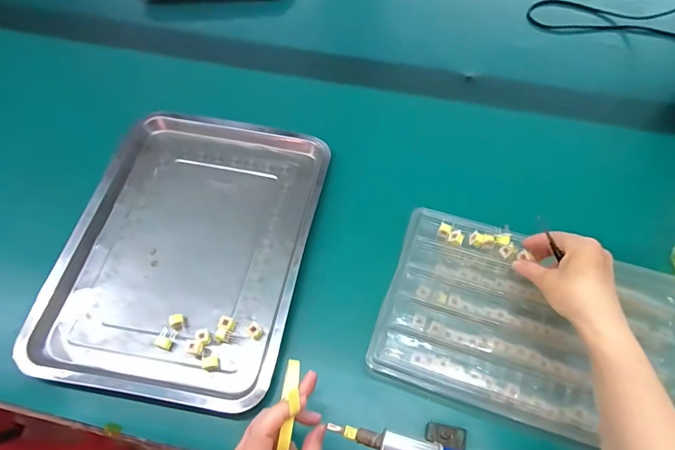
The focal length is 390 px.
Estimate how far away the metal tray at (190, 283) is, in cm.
50.7
